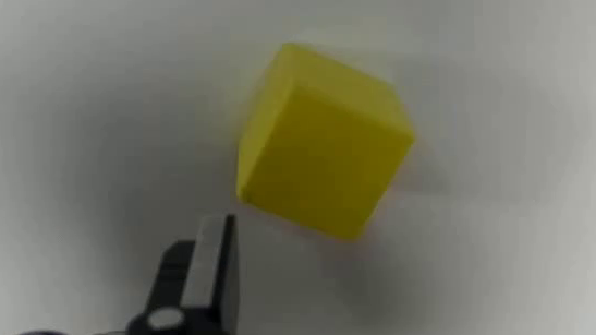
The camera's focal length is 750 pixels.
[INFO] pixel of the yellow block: (x=327, y=141)
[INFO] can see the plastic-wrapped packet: No.
